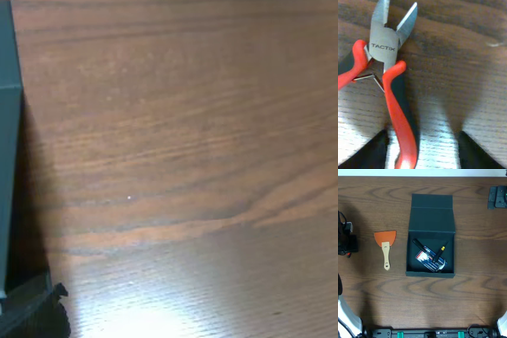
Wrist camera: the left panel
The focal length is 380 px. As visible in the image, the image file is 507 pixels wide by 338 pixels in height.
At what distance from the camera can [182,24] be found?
0.37m

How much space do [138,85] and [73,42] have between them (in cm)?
6.8

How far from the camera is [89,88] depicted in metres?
0.37

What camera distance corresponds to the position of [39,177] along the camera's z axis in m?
0.37

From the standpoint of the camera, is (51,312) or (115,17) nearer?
(51,312)

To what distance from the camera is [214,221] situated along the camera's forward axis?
1.183ft

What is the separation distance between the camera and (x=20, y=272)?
0.37 m

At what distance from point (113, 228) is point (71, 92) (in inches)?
5.07

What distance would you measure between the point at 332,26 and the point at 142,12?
18.3 centimetres

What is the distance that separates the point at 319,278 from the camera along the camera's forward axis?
0.35 metres

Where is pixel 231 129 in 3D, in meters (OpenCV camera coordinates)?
(0.059, -0.038, 0.362)

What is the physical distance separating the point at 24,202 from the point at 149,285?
5.30 inches

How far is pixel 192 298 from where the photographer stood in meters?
0.36

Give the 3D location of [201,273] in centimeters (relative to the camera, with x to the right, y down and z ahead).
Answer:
(3.1, 9.9, 36.0)

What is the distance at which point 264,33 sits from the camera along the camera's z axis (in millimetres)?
362

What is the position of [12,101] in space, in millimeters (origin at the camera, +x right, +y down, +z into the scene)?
(-133, -59, 369)

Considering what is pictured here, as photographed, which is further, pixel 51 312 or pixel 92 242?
pixel 92 242

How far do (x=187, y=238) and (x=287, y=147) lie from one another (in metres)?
0.13

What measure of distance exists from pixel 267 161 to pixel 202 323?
0.544 feet

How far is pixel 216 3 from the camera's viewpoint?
36.6 centimetres
